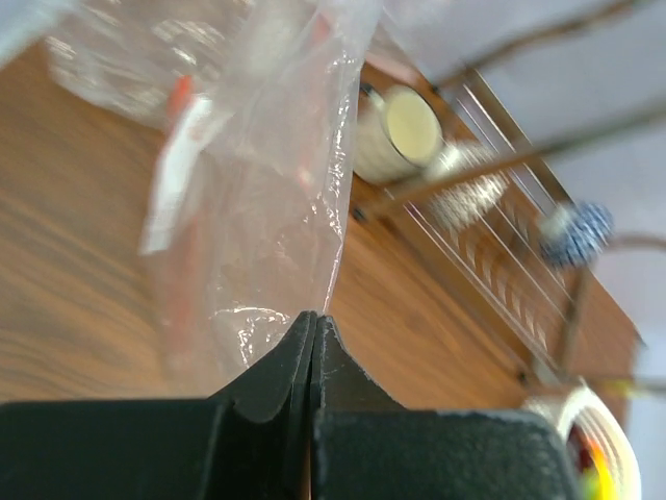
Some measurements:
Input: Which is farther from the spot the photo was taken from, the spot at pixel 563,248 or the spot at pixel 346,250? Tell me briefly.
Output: The spot at pixel 563,248, I'd say.
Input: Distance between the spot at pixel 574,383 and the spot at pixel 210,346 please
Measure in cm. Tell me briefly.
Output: ~50.2 centimetres
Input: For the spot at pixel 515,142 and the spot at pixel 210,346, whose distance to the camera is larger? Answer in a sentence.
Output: The spot at pixel 515,142, it's more distant.
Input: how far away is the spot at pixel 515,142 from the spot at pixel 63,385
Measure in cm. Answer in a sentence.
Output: They're about 64.5 centimetres apart.
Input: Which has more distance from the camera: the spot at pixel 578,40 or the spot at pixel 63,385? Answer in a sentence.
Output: The spot at pixel 578,40, it's more distant.
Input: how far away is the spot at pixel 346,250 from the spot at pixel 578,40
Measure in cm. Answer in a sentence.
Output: They're about 38.2 centimetres apart.
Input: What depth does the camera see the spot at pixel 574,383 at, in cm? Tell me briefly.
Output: Maybe 56.9 centimetres.
